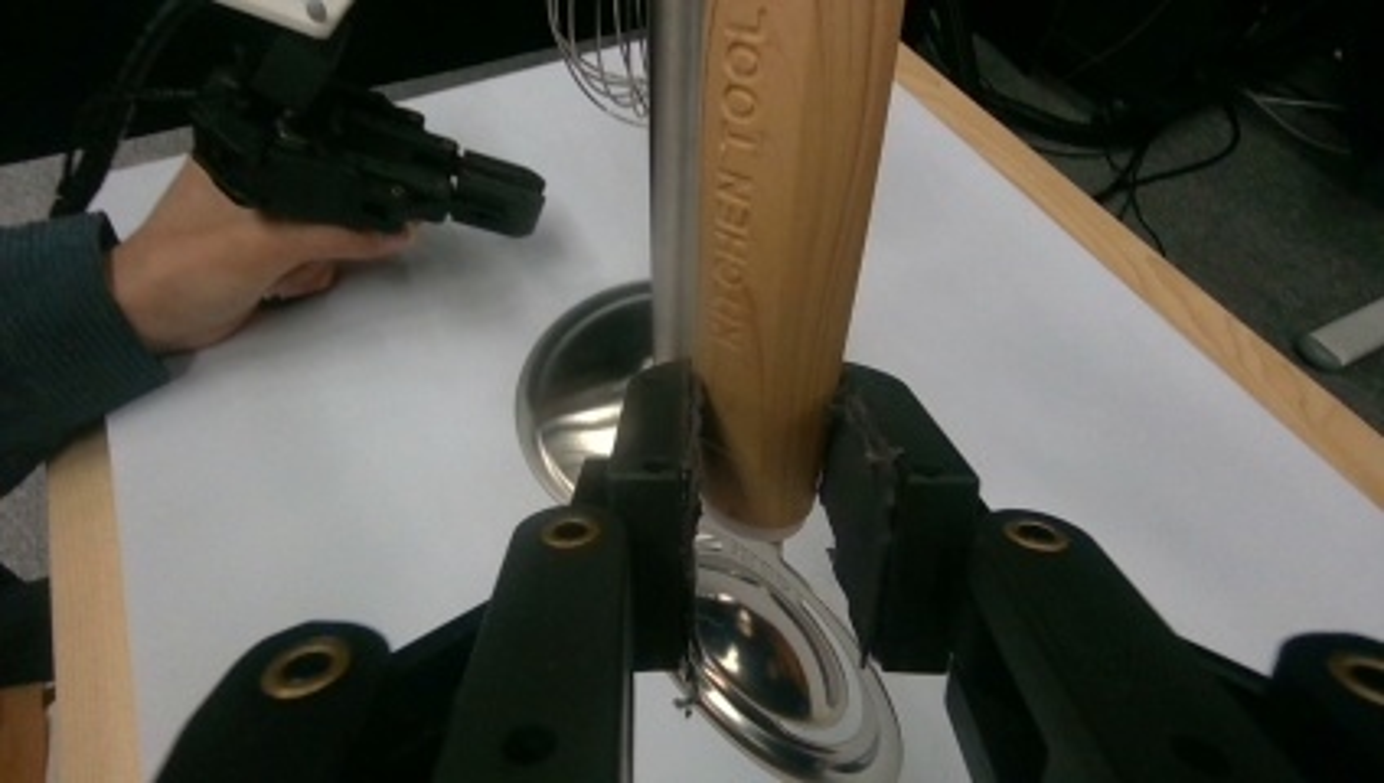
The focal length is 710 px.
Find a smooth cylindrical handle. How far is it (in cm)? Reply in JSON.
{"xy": [801, 53], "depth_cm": 7.2}
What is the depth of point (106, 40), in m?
1.007
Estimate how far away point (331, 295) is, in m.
0.369
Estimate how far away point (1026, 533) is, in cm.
7.3
